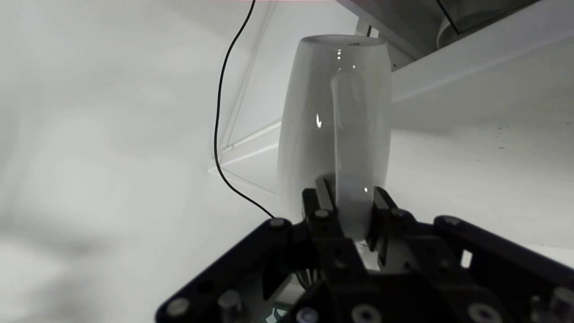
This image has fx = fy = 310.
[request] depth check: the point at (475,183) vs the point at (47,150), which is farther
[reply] the point at (47,150)
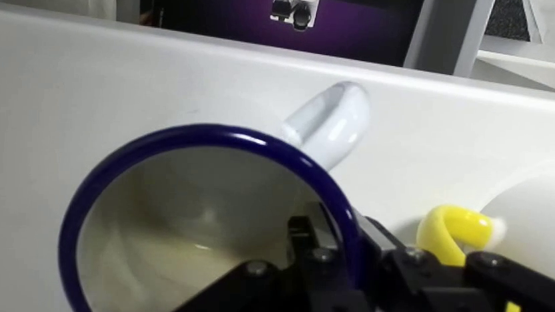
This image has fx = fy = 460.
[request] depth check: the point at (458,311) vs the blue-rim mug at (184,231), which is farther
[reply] the blue-rim mug at (184,231)
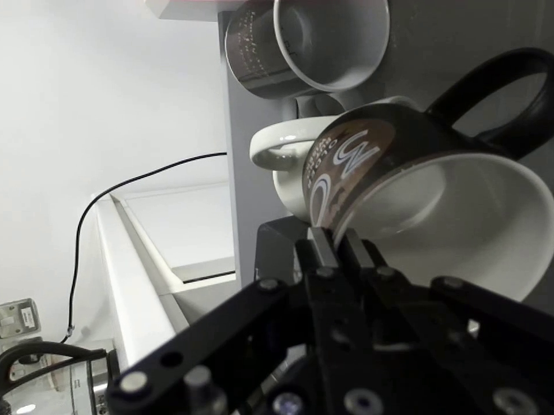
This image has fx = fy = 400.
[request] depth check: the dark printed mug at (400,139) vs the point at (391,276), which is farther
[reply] the dark printed mug at (400,139)
